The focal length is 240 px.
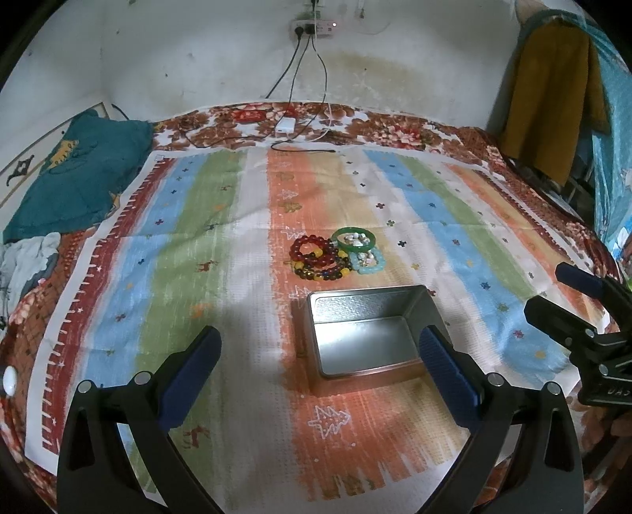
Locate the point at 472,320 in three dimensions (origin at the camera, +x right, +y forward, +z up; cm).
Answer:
(23.2, 30.9, -9.0)

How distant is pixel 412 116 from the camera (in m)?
0.99

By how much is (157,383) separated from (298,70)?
111.6cm

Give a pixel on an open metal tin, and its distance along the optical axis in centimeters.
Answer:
(365, 336), 28.3 centimeters

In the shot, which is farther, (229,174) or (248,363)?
(229,174)

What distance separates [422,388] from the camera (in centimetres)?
23.7

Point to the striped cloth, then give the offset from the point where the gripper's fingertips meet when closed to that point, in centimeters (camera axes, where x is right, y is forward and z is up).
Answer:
[198,277], offset (-17.7, 19.1, 1.1)

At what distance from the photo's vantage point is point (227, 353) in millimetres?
248

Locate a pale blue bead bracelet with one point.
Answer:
[367, 262]

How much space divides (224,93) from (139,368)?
3.436 feet

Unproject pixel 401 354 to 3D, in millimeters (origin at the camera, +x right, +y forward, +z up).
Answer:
(99, 269, -113)

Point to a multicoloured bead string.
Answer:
[324, 273]

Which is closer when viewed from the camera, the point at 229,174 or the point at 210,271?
the point at 210,271

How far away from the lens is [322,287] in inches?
13.33

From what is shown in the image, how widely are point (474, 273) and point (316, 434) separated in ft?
1.24

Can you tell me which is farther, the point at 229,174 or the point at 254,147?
the point at 254,147

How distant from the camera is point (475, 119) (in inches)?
39.94

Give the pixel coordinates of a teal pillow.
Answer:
(75, 178)

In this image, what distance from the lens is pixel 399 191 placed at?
550 millimetres

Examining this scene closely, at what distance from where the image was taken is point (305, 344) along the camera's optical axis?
0.892 ft

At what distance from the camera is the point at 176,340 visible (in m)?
0.25

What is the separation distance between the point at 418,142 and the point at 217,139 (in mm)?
789

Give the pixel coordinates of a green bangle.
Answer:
[354, 238]
